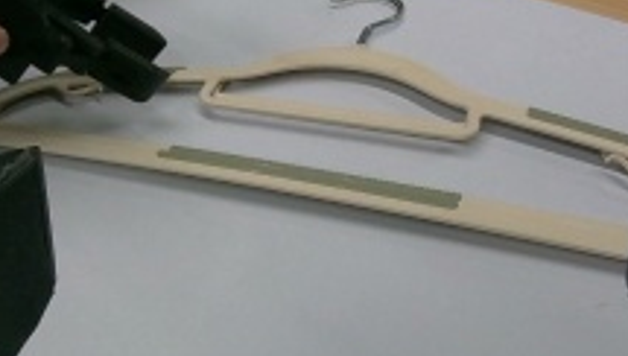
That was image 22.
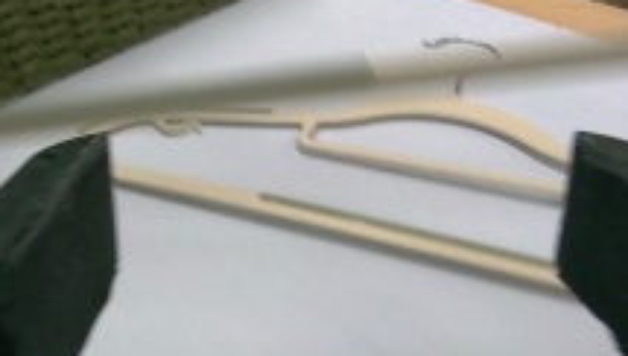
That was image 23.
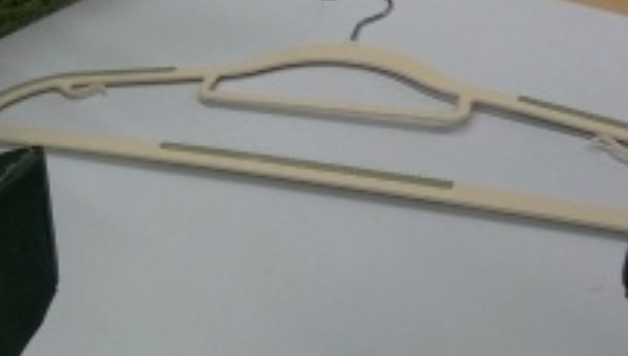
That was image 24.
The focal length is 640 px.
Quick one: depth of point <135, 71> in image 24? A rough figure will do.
It's about 39 centimeters away.
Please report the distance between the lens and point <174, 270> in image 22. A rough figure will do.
It's about 28 centimeters away.
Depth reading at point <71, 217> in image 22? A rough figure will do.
Somewhere near 30 centimeters.
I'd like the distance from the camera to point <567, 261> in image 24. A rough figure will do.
Its depth is about 27 centimeters.
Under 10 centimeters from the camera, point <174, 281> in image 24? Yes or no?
no
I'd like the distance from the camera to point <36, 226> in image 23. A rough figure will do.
7 centimeters or so.
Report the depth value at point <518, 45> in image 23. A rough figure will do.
Around 43 centimeters.
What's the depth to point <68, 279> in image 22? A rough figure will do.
I'd estimate 28 centimeters.
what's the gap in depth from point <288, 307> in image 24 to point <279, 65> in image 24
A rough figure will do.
Around 13 centimeters, I think.
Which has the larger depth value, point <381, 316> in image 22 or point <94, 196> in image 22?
The more distant is point <94, 196> in image 22.
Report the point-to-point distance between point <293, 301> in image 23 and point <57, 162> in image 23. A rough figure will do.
Close to 20 centimeters.
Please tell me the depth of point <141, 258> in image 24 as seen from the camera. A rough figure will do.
I'd estimate 28 centimeters.
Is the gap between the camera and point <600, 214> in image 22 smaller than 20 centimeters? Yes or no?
no
